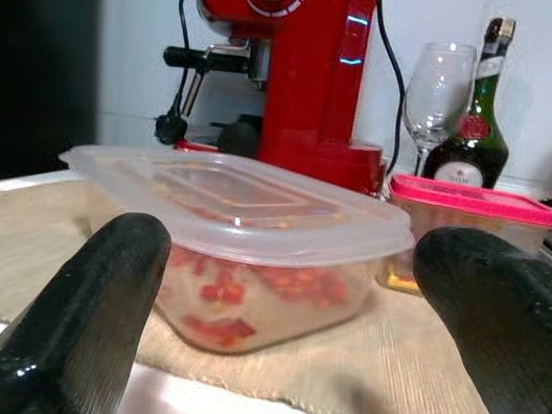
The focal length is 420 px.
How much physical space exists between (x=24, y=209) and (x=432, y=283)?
30.4 centimetres

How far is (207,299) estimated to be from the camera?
159 millimetres

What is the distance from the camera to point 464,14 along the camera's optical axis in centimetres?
58.4

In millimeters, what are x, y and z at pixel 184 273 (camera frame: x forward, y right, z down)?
(163, -36, 26)

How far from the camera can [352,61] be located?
473 mm

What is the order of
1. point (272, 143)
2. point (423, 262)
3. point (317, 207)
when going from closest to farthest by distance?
point (423, 262) → point (317, 207) → point (272, 143)

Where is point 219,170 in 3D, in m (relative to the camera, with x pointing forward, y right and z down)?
(0.297, -0.040, -0.025)

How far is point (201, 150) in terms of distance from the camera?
49.5 centimetres

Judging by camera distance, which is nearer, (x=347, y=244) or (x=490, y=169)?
(x=347, y=244)

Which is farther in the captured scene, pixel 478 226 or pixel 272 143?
pixel 272 143

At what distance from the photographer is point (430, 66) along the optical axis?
0.51 meters

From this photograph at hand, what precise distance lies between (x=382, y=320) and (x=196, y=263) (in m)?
0.11

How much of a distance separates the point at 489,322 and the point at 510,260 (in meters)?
0.01

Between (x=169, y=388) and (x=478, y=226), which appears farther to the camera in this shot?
(x=478, y=226)

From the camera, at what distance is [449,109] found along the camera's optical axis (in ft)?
1.70

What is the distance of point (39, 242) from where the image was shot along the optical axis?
0.25 metres

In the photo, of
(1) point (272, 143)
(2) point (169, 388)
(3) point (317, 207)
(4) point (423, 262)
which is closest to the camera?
(4) point (423, 262)

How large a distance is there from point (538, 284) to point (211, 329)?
0.12 m

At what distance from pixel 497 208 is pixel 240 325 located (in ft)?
0.55

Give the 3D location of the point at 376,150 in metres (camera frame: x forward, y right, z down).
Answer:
(0.503, 0.118, -0.067)

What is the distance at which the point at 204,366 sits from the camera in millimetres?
157

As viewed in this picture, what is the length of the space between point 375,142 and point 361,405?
0.50 m

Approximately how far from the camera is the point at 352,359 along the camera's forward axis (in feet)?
0.58
